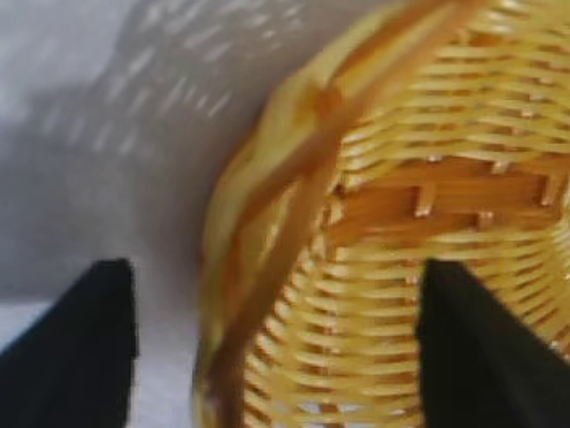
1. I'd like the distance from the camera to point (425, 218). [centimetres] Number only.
17.9
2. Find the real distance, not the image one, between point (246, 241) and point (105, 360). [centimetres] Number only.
4.9
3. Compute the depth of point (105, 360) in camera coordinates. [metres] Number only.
0.105
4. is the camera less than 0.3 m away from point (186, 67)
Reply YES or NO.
YES
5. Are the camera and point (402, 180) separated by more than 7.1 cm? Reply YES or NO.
YES
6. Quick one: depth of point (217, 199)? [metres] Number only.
0.157
